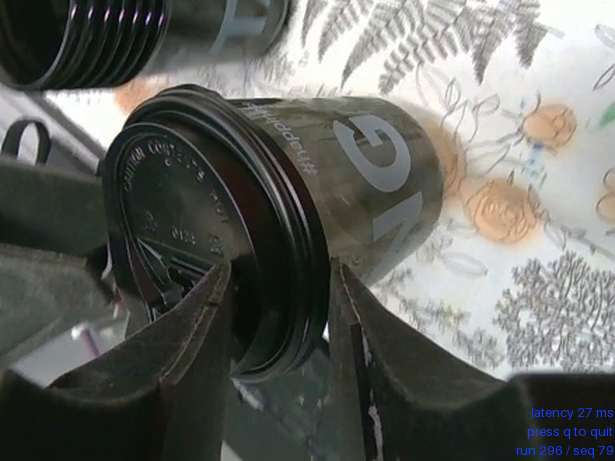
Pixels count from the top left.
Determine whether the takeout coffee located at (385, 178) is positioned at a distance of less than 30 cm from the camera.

Yes.

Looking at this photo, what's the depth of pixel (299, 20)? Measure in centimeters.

27.0 cm.

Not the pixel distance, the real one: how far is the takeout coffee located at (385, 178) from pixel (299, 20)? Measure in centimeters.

13.0 cm.

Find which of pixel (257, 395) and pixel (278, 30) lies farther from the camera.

Pixel (257, 395).

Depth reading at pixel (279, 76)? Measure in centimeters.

28.6 cm.

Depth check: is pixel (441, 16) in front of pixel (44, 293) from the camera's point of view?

No.

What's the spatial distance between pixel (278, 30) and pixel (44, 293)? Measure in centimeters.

18.4 cm.

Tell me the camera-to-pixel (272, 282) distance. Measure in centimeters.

13.5 cm.

